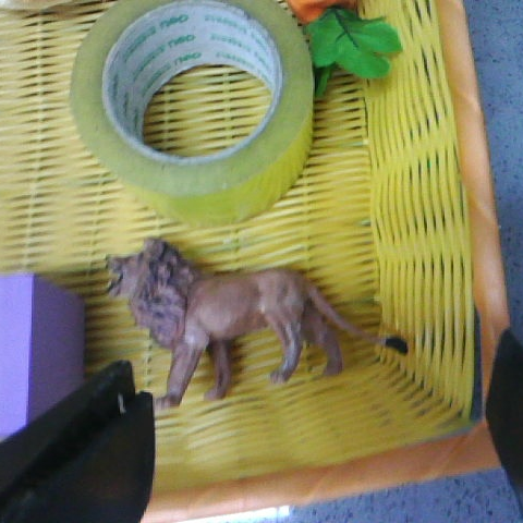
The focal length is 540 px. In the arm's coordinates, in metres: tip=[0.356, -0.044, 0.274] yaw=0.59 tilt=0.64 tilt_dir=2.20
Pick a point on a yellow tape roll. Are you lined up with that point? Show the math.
Yellow tape roll: at (146, 40)
Spot straight below the gripper: (327, 399)
Offset right in the picture: about -0.085 m
Offset up in the picture: about 0.172 m
Picture right, in the arm's axes = (cos(yaw), sin(yaw)) = (cos(0.59), sin(0.59)) = (0.831, 0.556)
Picture up, in the arm's axes = (-sin(yaw), cos(yaw)) = (-0.556, 0.831)
Move = offset right * picture right + offset up * picture up = -0.085 * (0.831, 0.556) + 0.172 * (-0.556, 0.831) = (-0.166, 0.096) m
New position = tip + move = (0.356, -0.044) + (-0.166, 0.096) = (0.190, 0.052) m
Length of the move = sqrt((-0.166)^2 + 0.096^2) = 0.192 m
Lined up (within 0.02 m)? 0.192 >= 0.02, so no
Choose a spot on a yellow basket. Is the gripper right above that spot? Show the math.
Yellow basket: at (378, 220)
Spot straight below the gripper: (327, 399)
Offset right in the picture: about 0.029 m
Offset up in the picture: about 0.088 m
Picture right, in the arm's axes = (cos(yaw), sin(yaw)) = (cos(0.59), sin(0.59)) = (0.831, 0.556)
Picture up, in the arm's axes = (-sin(yaw), cos(yaw)) = (-0.556, 0.831)
Move = offset right * picture right + offset up * picture up = 0.029 * (0.831, 0.556) + 0.088 * (-0.556, 0.831) = (-0.025, 0.089) m
New position = tip + move = (0.356, -0.044) + (-0.025, 0.089) = (0.331, 0.045) m
Length of the move = sqrt((-0.025)^2 + 0.089^2) = 0.092 m
Lined up (within 0.02 m)? 0.092 >= 0.02, so no
